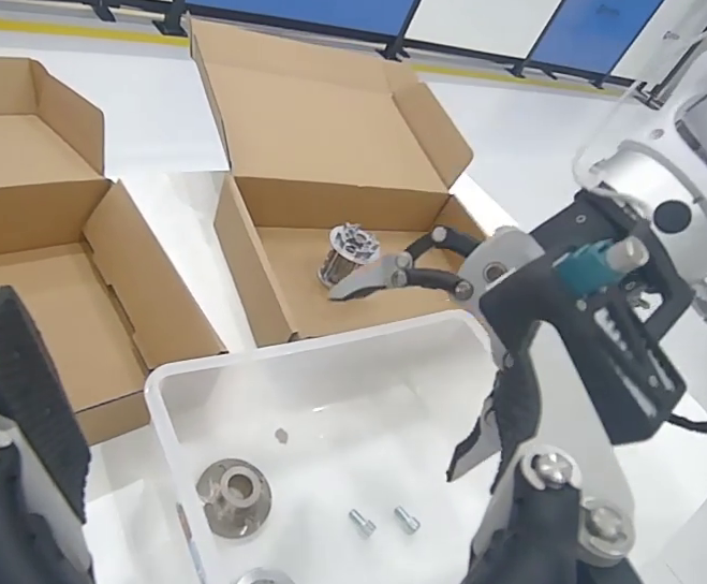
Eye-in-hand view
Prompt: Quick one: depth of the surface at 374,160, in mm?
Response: It's 661 mm away.

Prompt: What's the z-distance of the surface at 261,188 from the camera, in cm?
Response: The camera is 55.4 cm from the surface at 261,188.

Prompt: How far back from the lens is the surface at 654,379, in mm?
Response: The surface at 654,379 sits about 190 mm away.

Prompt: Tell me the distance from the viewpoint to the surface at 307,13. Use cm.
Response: The camera is 235.1 cm from the surface at 307,13.

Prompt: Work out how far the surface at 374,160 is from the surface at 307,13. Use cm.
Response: I'd say 203.5 cm.

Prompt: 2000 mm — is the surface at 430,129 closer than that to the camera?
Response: yes

